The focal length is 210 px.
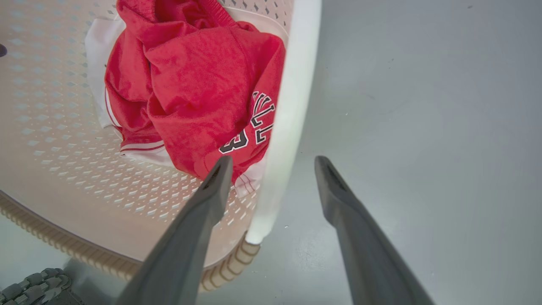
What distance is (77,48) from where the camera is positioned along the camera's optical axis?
0.25 m

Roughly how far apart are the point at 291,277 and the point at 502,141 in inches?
12.02

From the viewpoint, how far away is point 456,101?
0.22m

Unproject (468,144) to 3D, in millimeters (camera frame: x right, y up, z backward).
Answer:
(219, 6, -222)

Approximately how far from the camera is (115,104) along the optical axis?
0.24 metres

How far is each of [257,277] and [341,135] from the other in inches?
9.57

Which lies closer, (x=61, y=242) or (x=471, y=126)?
(x=61, y=242)

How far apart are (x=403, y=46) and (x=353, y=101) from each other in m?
0.07

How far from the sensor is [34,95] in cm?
22.8

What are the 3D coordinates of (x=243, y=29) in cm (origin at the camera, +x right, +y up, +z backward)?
(-2.7, 12.6, -21.8)

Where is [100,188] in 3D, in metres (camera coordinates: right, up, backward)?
(-0.173, -0.040, -0.211)

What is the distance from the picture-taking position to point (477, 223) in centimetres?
22.5

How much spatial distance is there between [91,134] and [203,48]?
0.19m

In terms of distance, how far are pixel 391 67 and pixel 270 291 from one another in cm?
34.3

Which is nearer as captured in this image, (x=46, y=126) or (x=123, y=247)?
(x=123, y=247)

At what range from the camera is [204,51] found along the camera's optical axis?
0.20m

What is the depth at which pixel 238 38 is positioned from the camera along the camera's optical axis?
0.21 metres

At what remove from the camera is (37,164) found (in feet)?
0.68

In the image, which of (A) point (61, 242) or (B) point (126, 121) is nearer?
(A) point (61, 242)

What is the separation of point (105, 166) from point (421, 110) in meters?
0.36

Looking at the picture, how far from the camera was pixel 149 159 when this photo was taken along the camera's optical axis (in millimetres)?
257
